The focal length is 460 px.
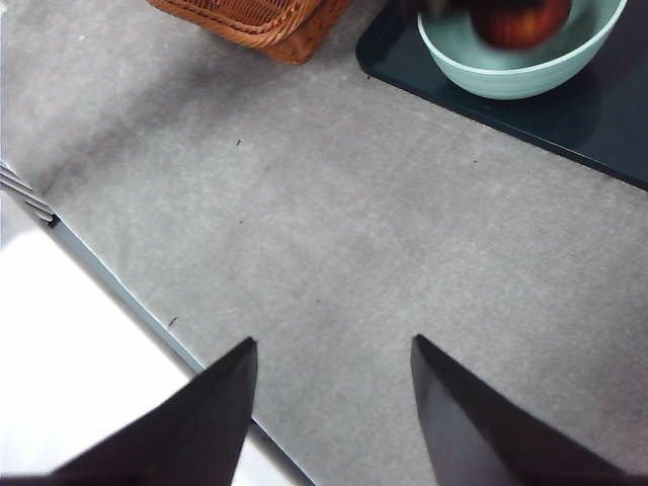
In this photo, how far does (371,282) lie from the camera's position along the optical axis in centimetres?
30.5

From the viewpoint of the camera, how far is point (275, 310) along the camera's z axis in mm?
321

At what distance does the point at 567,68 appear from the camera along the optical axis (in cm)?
26.7

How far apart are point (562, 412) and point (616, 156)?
15.5cm

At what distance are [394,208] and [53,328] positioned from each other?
0.297 m

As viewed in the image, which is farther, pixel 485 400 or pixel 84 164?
pixel 84 164

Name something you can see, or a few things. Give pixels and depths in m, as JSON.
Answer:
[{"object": "bowl", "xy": [527, 71], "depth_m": 0.264}]

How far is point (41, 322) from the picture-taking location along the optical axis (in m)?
0.387

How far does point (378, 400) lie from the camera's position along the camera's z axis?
0.908 ft

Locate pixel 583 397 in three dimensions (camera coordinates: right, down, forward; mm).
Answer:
(133, 83, 243)

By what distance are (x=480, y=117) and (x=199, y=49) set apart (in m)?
0.291

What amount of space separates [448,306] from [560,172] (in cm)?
11.2

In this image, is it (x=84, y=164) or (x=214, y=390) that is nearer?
(x=214, y=390)

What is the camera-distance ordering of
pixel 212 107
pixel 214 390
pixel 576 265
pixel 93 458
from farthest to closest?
pixel 212 107
pixel 576 265
pixel 214 390
pixel 93 458

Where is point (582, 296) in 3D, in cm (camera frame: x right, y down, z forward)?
(14.3, 3.1, 26.1)

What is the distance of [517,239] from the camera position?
0.934 ft

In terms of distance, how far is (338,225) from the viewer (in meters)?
0.329

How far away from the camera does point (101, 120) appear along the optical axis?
0.464m
